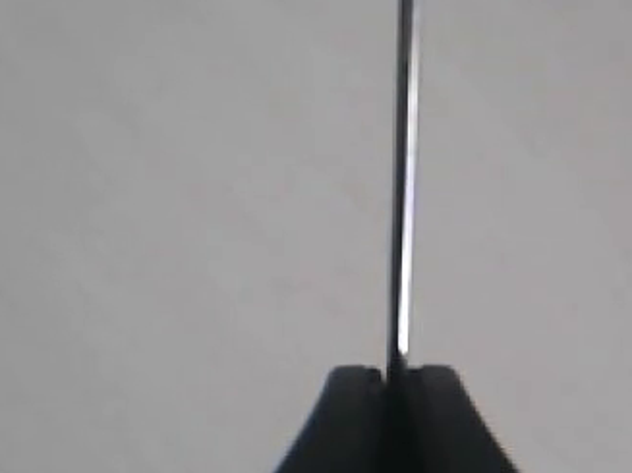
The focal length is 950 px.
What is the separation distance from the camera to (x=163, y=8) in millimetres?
342

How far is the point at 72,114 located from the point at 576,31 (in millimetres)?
220

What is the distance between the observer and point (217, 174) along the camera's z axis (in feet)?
1.122

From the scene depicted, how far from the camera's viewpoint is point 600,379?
1.275 ft

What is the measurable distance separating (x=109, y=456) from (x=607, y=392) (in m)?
0.199

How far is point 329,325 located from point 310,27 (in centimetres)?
11.4

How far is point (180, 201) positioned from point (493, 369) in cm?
13.8

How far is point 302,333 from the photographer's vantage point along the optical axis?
346 millimetres

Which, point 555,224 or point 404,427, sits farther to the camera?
point 555,224

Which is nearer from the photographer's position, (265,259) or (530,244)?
(265,259)

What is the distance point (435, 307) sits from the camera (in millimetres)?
366

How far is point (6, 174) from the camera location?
1.035 feet

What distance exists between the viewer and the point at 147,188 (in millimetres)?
332

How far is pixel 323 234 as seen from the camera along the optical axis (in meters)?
0.354

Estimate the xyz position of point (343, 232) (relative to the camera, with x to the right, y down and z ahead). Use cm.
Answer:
(1.0, -0.1, 35.7)

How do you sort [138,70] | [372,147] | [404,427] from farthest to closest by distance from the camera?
[372,147] → [138,70] → [404,427]

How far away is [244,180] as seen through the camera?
1.133 feet

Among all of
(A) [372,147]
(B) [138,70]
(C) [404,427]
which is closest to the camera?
(C) [404,427]

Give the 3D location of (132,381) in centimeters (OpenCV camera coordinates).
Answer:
(-6.0, 4.7, 32.2)

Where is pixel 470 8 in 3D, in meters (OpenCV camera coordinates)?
(0.065, -0.096, 0.392)

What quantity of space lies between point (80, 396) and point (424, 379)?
224 millimetres

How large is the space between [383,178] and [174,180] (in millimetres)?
81

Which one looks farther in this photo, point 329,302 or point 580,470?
point 580,470
